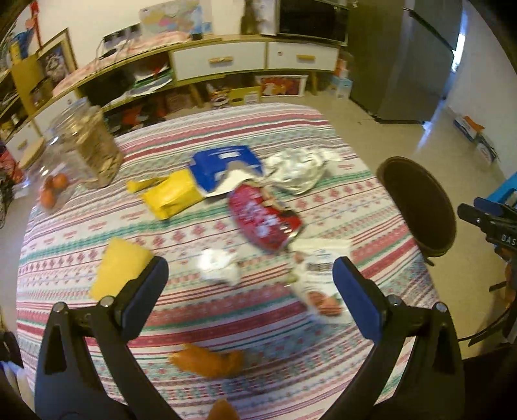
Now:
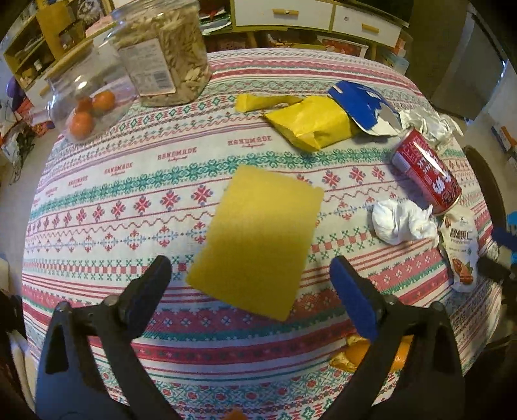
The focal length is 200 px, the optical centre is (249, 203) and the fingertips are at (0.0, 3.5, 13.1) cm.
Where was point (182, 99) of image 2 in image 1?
[103, 184]
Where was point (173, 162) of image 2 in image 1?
[95, 231]
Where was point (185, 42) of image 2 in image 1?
[96, 144]
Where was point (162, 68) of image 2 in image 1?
[85, 166]
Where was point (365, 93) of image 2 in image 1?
[217, 158]
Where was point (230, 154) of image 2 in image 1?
[121, 225]
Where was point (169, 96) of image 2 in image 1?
[95, 182]
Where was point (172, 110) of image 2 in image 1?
[98, 192]
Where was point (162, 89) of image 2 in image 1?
[90, 178]
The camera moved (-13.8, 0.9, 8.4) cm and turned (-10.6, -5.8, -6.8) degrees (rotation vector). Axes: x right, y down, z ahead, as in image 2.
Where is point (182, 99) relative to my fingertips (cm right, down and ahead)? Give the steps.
In image 1: (103, 184)
Lens distortion: too large to triangulate
Depth by eye ≈ 19.9 cm
Right of the camera ≈ -7.8 cm
Down from the camera ≈ -12.0 cm
Offset = (right, down, depth) - fingertips = (-7.8, -12.0, 19.9) - (0.0, 3.5, 13.1) = (-7.8, -15.5, 6.8) cm
Is that point where the fingertips would close? no
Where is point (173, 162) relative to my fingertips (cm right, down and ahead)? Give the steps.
In image 1: (95, 231)
Lens distortion: too large to triangulate
Depth by eye ≈ 17.0 cm
Right of the camera ≈ -6.9 cm
Down from the camera ≈ -3.7 cm
Offset = (right, down, depth) - fingertips = (-6.9, -3.7, 17.0) - (0.0, 3.5, 13.1) = (-6.9, -7.2, 3.9) cm
Is that point where the fingertips would close? no
